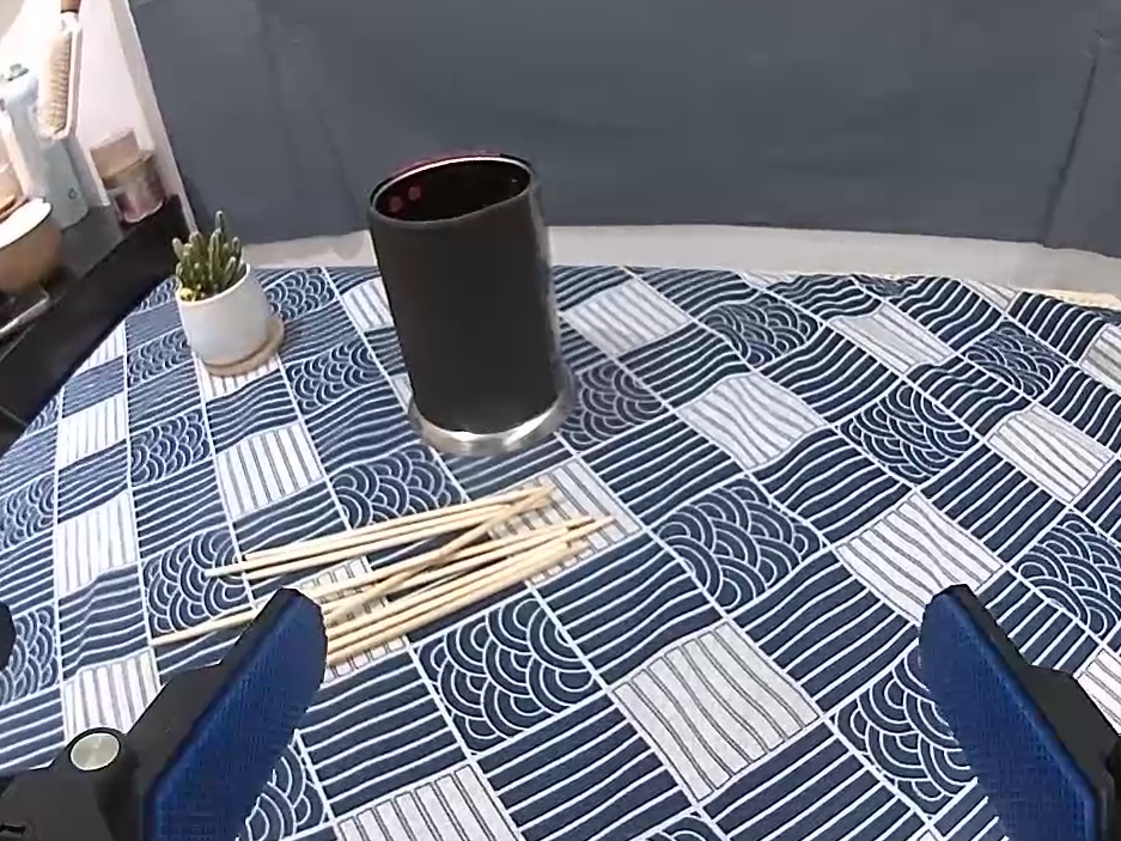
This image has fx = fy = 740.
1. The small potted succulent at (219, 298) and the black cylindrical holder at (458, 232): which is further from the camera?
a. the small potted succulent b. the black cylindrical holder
a
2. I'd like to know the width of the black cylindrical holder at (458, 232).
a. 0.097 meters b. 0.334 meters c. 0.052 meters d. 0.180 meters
a
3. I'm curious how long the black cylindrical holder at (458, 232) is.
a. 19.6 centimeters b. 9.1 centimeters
a
